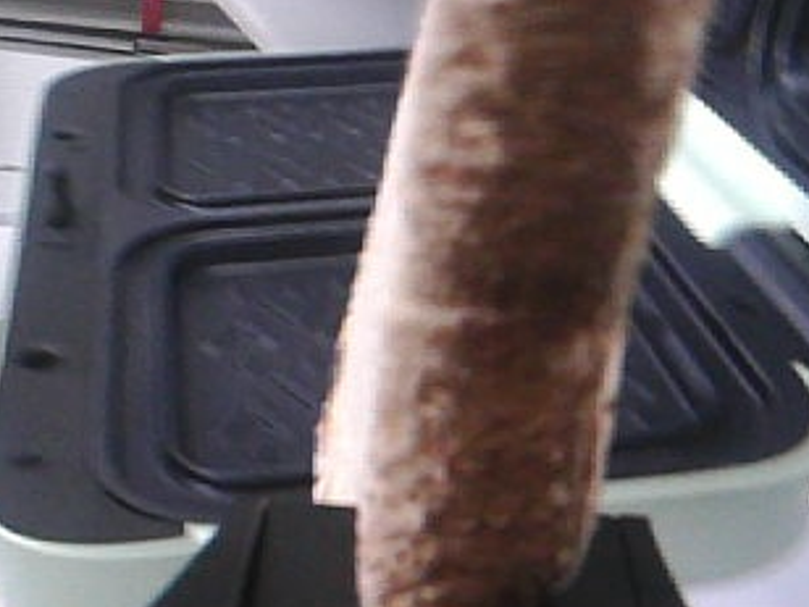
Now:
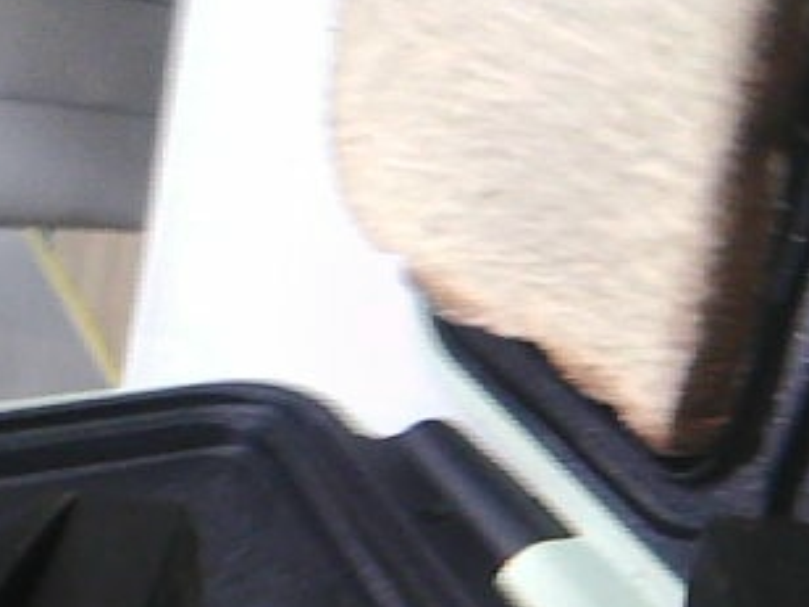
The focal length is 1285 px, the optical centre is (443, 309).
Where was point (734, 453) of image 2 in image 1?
[756, 23]
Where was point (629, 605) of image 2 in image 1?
[692, 142]
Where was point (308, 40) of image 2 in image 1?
out of view
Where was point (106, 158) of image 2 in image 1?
hidden
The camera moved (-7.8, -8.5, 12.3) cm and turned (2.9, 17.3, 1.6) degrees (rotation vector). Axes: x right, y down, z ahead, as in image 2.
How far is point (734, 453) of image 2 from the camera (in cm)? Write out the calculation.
Match in image 1: (756, 23)
Lens distortion: small
Without the rotation = (756, 23) rotated by (-2.9, -17.3, -1.6) degrees = (354, 94)
Parallax in x = 354 - 734 = -380 px
Pixels from centre = 354 - 443 = -89 px
Depth = (focal length × move right - pixels from centre × move ahead) / parallax = (1285 × (-7.8) - (-89) × 12.3) / (-380) = (-10023 - (-1094.7)) / (-380) = -8928.3 / (-380) = 23.5 cm
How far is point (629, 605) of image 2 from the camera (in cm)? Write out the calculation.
Match in image 1: (692, 142)
Lens distortion: small
Without the rotation = (692, 142) rotated by (-2.9, -17.3, -1.6) degrees = (296, 208)
Parallax in y = 208 - 605 = -397 px
Pixels from centre = 208 - 309 = -101 px
Depth = (focal length × move down - pixels from centre × move ahead) / parallax = (1285 × (-8.5) - (-101) × 12.3) / (-397) = (-10922.5 - (-1242.3)) / (-397) = -9680.2 / (-397) = 24.4 cm
